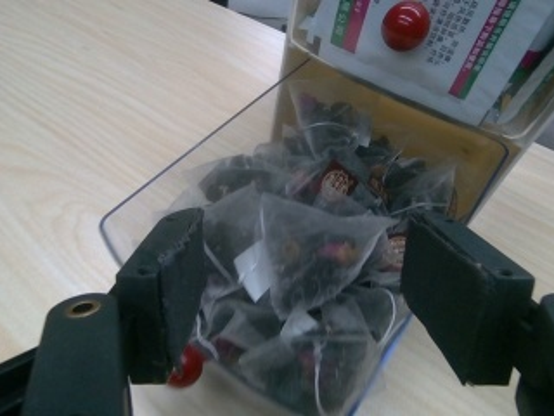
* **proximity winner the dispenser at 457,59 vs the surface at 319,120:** the dispenser at 457,59
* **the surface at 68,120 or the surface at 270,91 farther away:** the surface at 68,120
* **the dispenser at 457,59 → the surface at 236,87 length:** 242 millimetres
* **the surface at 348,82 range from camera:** 191 millimetres
